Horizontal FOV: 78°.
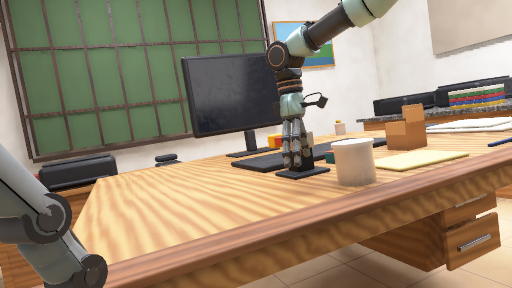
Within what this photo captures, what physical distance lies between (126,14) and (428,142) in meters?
3.710

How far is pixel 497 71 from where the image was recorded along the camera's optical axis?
3776 mm

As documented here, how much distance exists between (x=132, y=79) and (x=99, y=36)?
58.3 centimetres

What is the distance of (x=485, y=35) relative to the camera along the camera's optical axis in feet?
12.377

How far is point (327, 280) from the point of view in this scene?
1768 mm

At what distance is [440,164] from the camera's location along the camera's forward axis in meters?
0.778

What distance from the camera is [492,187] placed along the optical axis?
694mm

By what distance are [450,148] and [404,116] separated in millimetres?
214

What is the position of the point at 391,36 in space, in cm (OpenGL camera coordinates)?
(214.6, 170.2, -504.5)

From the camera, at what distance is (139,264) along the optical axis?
1.390 feet

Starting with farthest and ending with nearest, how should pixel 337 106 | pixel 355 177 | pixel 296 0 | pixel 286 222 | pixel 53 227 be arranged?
pixel 337 106 → pixel 296 0 → pixel 355 177 → pixel 286 222 → pixel 53 227

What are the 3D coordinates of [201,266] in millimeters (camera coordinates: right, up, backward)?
(-71, -159, -414)

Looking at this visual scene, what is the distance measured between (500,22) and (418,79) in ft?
4.120

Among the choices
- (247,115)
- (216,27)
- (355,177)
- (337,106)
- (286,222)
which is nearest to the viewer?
(286,222)

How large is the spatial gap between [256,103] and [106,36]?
278.3 cm

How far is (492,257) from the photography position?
1740 mm

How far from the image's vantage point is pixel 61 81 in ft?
11.484

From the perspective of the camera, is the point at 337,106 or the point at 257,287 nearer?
the point at 257,287

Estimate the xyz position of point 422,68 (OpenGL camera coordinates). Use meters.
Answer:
(2.431, 1.102, -4.652)

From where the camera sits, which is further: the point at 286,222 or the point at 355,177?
the point at 355,177

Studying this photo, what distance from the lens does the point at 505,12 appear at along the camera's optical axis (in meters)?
3.551

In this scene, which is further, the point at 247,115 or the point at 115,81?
the point at 115,81

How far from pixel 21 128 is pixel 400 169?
391.8cm
